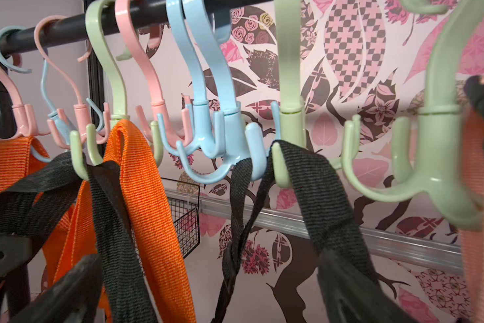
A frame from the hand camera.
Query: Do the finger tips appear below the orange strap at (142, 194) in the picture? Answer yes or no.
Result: Yes
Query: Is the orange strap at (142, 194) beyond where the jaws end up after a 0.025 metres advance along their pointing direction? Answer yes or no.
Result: Yes
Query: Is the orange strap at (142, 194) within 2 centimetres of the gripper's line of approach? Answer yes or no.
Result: No
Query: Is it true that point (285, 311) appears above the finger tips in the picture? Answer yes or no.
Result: No
